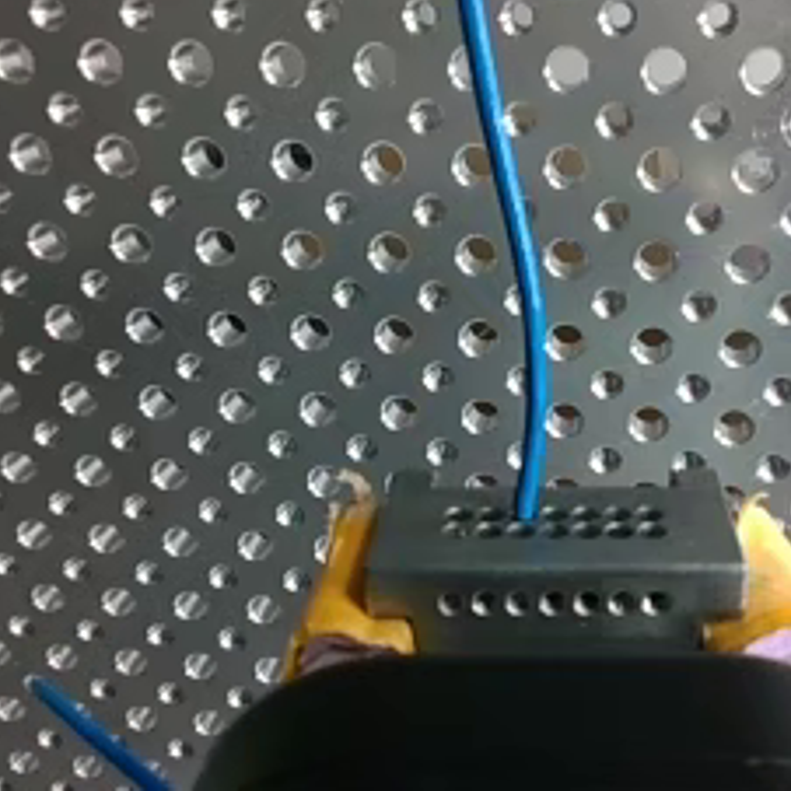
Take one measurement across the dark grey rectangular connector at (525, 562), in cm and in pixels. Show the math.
Real size: about 4.0 cm
Opposite edges: (368, 565), (739, 560)
Apparent size = sqrt((739 - 368)^2 + (565 - 560)^2) = 371 px
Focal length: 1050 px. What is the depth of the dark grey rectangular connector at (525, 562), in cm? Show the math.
Distance = focal length * real size / apparent size = 1050 * 4.0 / 371 = 11.3 cm
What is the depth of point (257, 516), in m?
0.27
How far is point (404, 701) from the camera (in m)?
0.08
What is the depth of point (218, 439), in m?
0.26
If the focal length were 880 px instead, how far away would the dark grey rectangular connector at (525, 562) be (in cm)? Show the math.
Distance = focal length * real size / apparent size = 880 * 4.0 / 371 = 9.5 cm
